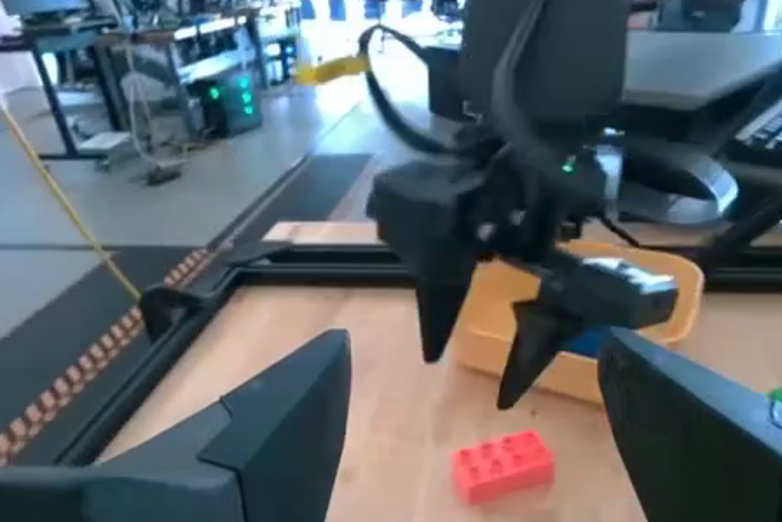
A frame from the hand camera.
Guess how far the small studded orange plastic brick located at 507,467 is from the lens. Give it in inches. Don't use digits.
fifteen inches
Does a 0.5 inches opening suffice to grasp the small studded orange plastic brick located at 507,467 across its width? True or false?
false
